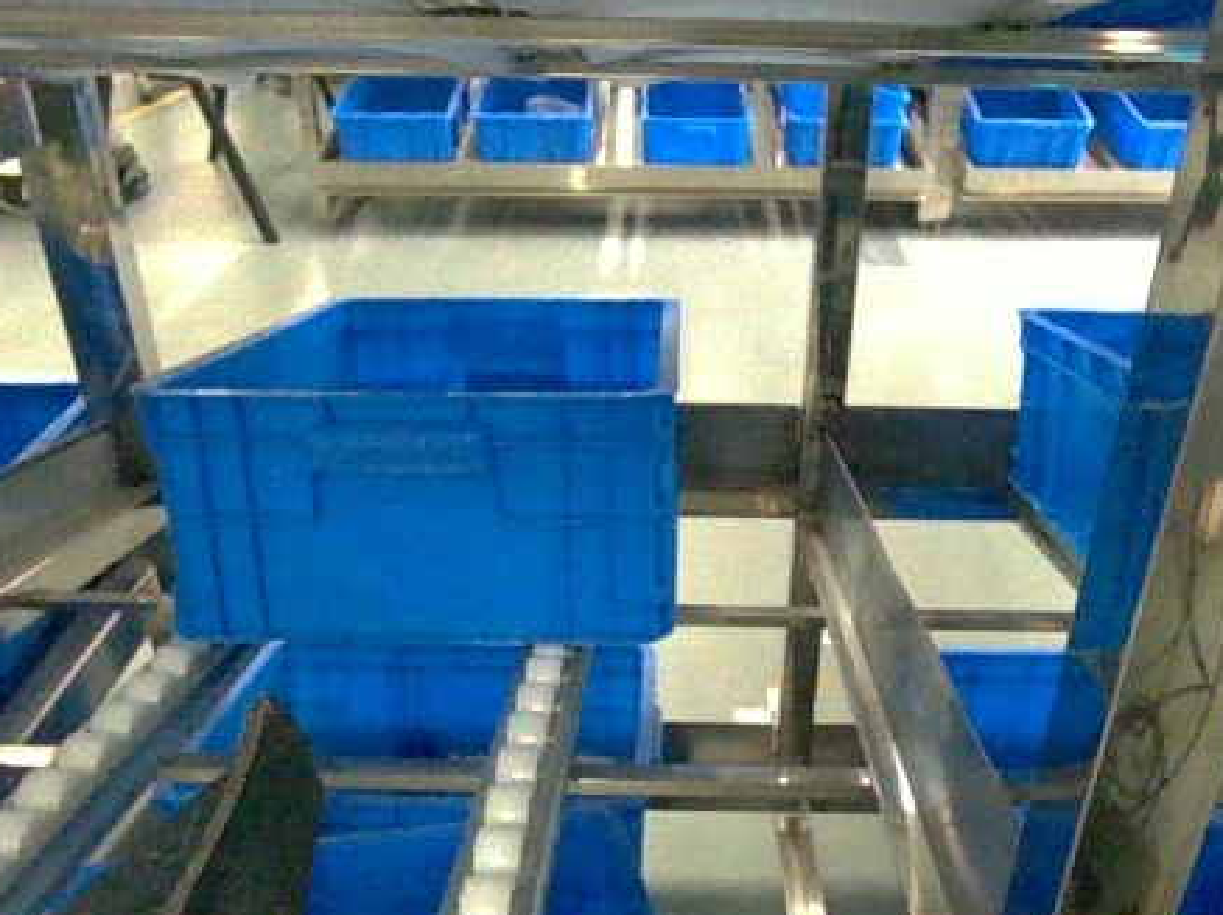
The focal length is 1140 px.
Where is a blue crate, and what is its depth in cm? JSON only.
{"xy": [396, 471], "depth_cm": 66.4}
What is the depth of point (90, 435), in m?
1.018
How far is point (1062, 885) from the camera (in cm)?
33.7
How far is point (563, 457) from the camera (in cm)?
66.5
